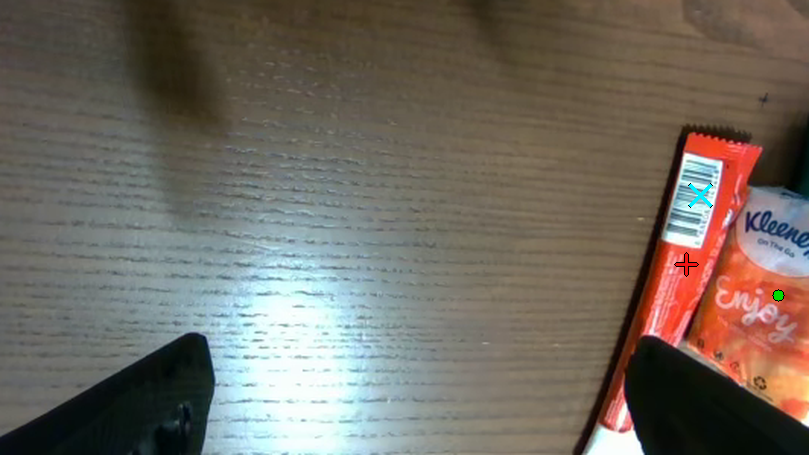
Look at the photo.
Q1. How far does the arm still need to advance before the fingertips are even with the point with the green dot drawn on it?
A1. 0.067 m

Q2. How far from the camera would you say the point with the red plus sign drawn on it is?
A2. 0.185 m

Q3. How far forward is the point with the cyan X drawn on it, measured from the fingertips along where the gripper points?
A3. 0.089 m

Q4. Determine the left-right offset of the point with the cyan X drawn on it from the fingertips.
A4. Right: 0.104 m

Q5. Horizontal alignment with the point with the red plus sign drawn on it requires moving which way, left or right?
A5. Right

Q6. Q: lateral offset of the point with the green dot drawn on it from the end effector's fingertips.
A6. Right: 0.127 m

